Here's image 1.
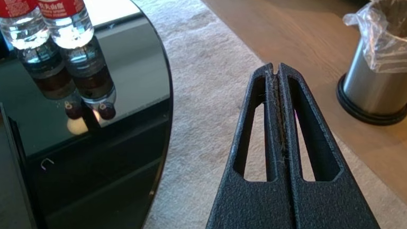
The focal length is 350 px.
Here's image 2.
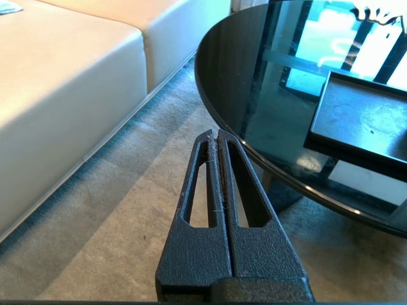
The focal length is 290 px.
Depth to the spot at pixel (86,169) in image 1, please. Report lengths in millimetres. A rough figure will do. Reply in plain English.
Looking through the camera, the spot at pixel (86,169) in image 1 is about 427 millimeters away.
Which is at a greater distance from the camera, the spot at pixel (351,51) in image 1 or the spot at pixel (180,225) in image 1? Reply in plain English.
Between the spot at pixel (351,51) in image 1 and the spot at pixel (180,225) in image 1, the one lying at greater depth is the spot at pixel (351,51) in image 1.
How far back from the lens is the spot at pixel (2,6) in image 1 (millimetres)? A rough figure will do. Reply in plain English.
Seen from the camera, the spot at pixel (2,6) in image 1 lies at a depth of 520 millimeters.
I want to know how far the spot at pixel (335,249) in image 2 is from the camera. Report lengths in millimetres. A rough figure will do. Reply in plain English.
The scene depth at the spot at pixel (335,249) in image 2 is 857 millimeters.
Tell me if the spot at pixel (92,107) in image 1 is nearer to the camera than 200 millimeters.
no
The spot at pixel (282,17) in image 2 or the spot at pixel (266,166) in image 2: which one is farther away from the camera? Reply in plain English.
Between the spot at pixel (266,166) in image 2 and the spot at pixel (282,17) in image 2, the one that lies farther from the camera is the spot at pixel (282,17) in image 2.
